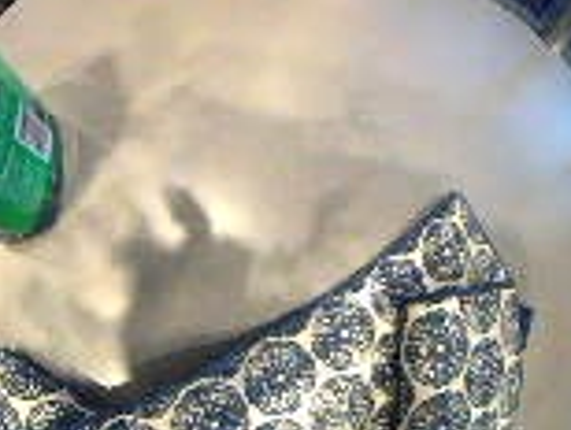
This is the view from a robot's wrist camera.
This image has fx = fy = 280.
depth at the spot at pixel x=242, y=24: 0.21 meters
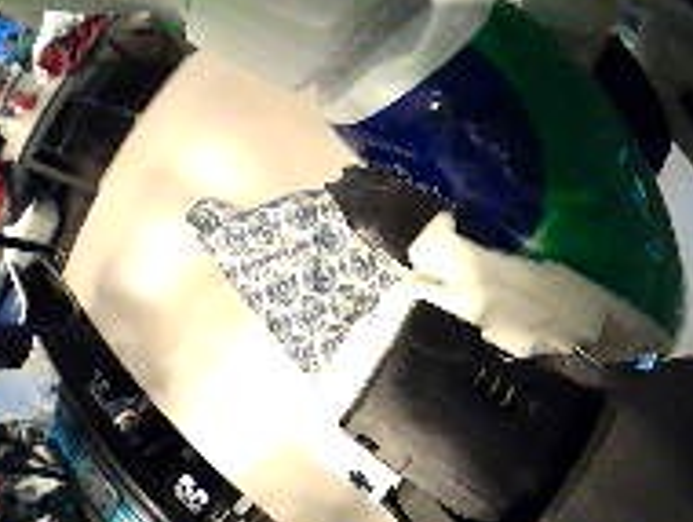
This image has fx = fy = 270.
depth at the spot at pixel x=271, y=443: 0.28 meters
